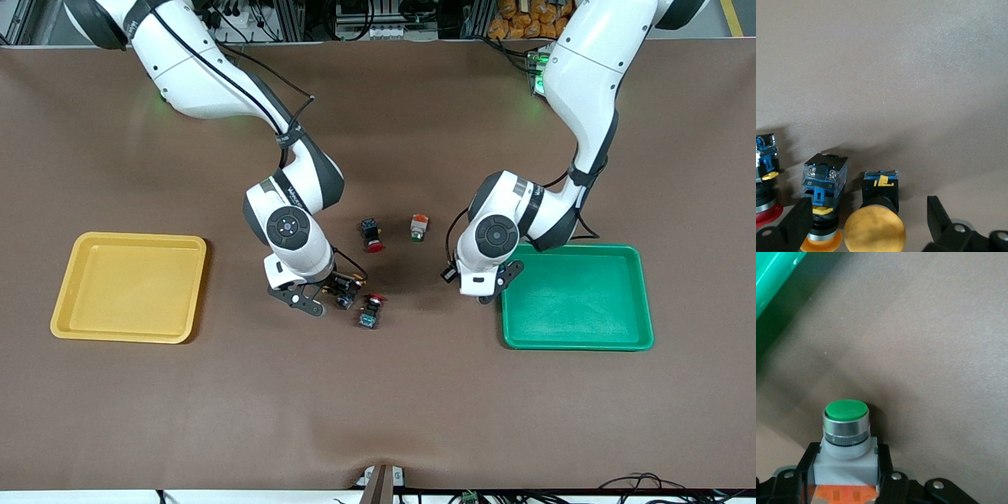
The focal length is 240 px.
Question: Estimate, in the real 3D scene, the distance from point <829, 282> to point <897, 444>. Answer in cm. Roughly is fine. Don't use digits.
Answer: eleven centimetres

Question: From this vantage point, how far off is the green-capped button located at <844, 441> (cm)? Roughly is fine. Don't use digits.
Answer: thirteen centimetres

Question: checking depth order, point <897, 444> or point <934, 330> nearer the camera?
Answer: point <934, 330>

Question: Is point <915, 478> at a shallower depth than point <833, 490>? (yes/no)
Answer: no

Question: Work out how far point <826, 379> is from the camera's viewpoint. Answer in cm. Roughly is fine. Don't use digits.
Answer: fifteen centimetres

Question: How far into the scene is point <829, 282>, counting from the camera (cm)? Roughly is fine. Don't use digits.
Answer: thirteen centimetres

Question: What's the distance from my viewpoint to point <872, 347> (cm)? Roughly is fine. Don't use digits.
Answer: fourteen centimetres

